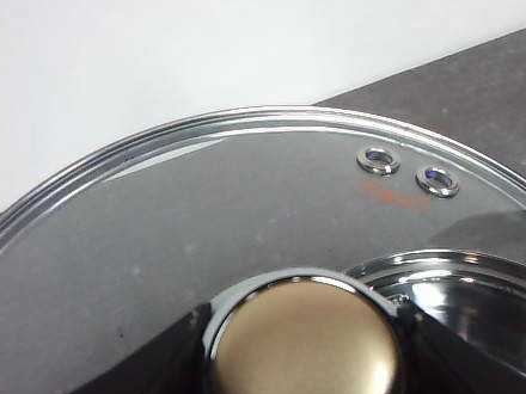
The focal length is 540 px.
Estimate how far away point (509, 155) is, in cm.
69.0
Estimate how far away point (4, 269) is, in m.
0.169
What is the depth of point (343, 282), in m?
0.116
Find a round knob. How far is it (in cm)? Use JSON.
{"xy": [305, 387], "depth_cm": 10.1}
